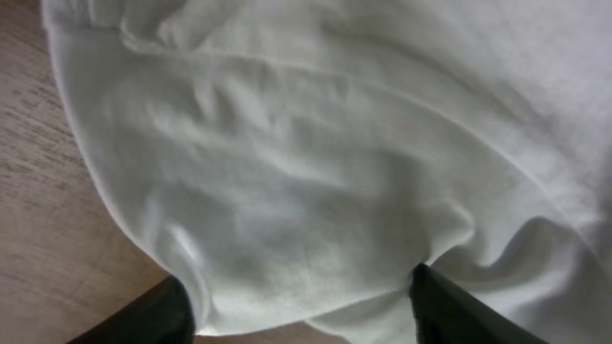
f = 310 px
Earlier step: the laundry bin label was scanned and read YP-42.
[request] Has the point near (316,191) got more than 200 mm of space between it and the camera? Yes or no?
[reply] no
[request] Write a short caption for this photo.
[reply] Pale crumpled fabric on a brown surface
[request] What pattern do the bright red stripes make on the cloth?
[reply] The cloth has no red stripes; it looks plain and whitish-grey.
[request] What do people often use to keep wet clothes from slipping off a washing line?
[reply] Clothes pegs
[request] the depth at the spot at (402,50)?
[reply] 84 mm
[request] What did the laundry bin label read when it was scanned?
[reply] The laundry bin label read YP-42.
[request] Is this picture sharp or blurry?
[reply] It is fairly blurry, with soft edges and little fine detail.
